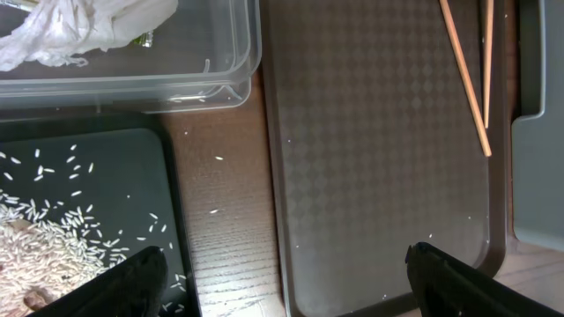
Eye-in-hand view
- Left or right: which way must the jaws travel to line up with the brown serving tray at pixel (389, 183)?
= right
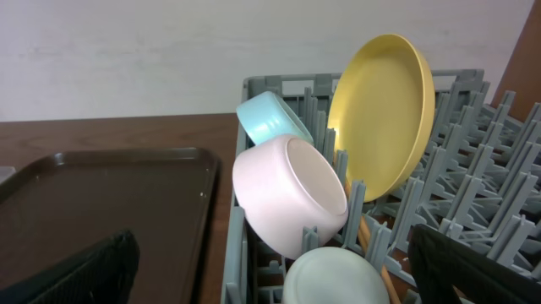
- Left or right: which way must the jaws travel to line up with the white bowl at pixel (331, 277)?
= right
